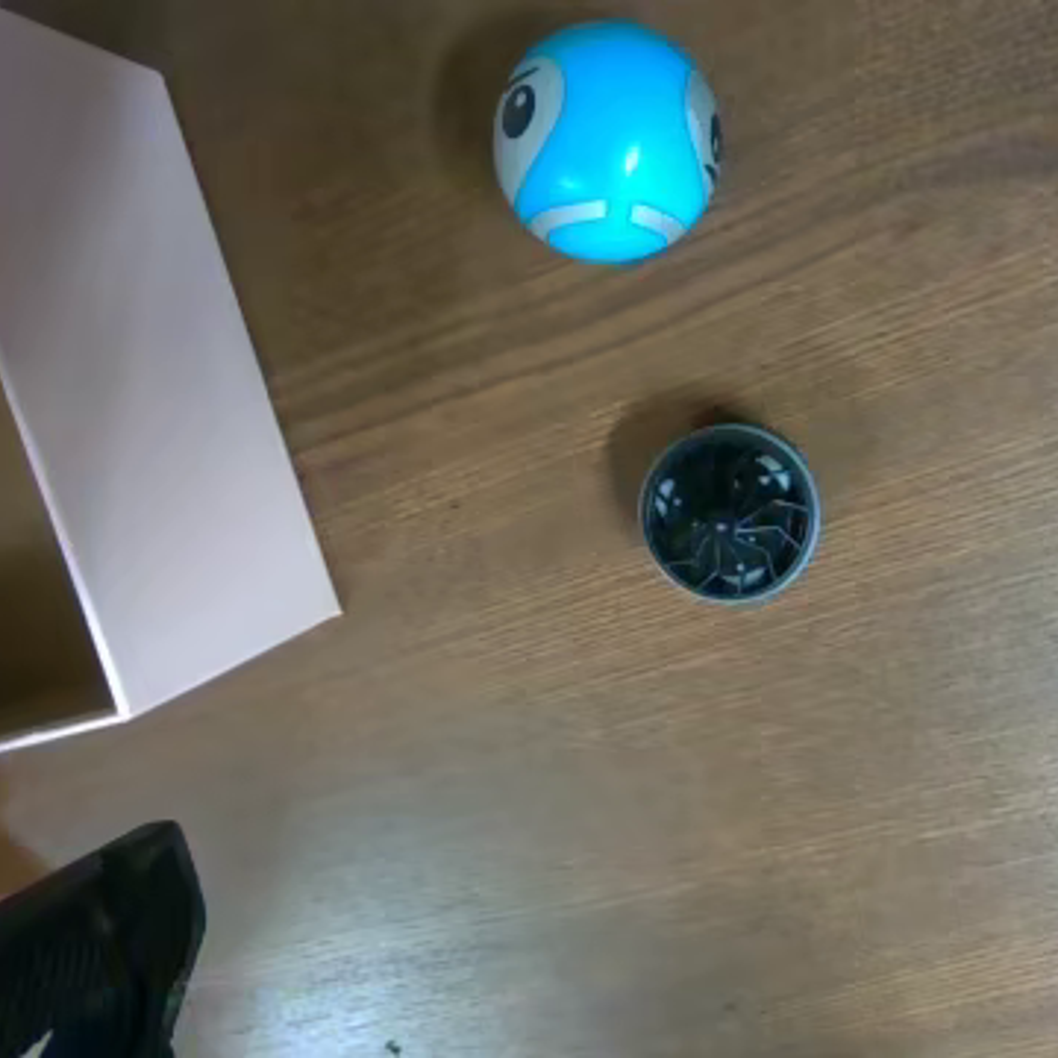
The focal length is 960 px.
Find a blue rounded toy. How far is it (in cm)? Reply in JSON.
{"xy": [603, 145], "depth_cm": 23.0}
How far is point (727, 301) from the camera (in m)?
0.29
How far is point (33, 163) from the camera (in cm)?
24.7
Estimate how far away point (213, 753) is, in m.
0.35
